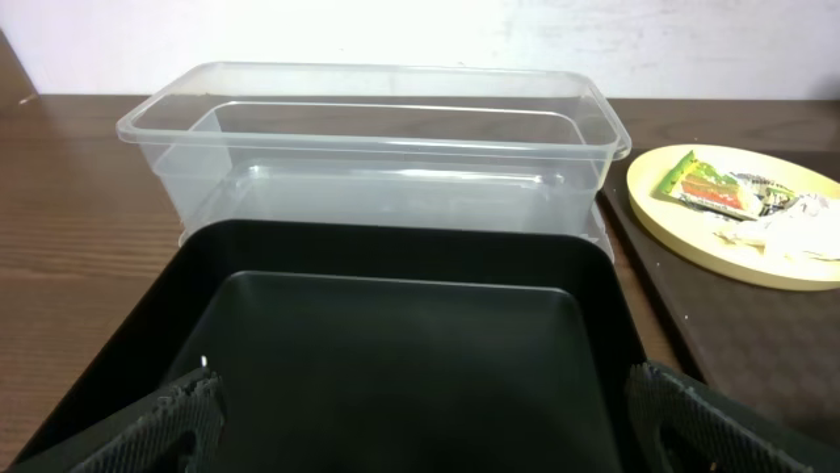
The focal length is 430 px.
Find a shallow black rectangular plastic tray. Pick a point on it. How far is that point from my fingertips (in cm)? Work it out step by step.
Where the fingertips would meet: at (418, 388), depth ≈ 9.5 cm
Shallow black rectangular plastic tray: at (418, 350), depth ≈ 25.5 cm
Ahead = object depth − fingertip depth = 25.5 − 9.5 = 16.0 cm
Right of the fingertips ≈ -0.2 cm
Down from the fingertips ≈ 3.4 cm
Straight-line distance = √(ahead² + right² + down²) = √(16.0² + (-0.2)² + 3.4²) = 16.4 cm
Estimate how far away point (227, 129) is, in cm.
37.3
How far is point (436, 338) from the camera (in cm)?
26.2
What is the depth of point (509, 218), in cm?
28.1
